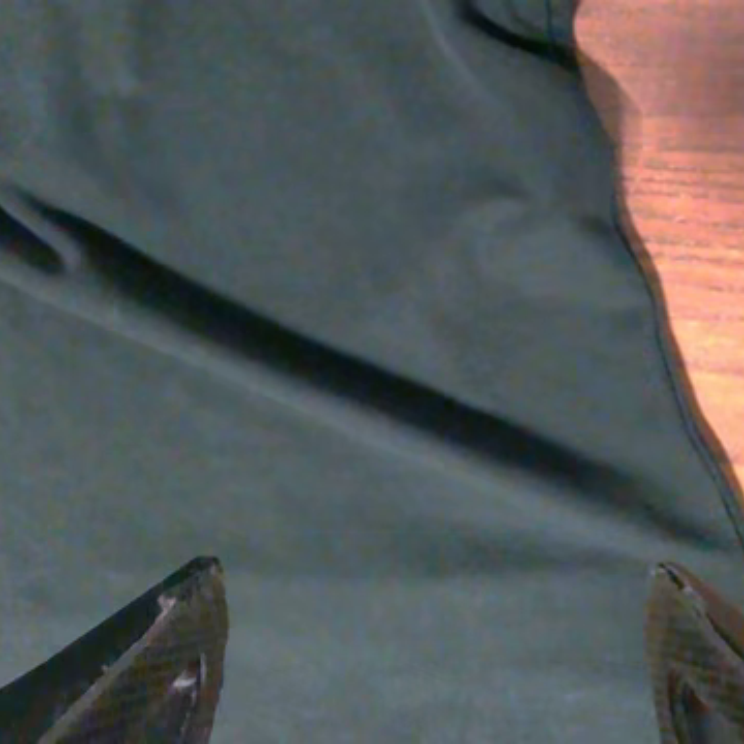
To grab the dark cloth at x=222, y=300, do I steer left or right? left
Ignoring left-right and up-down, how far ahead of the fingers along the gripper's pointing direction is the dark cloth at x=222, y=300? I need it in centimetres. Roughly is fine. 18
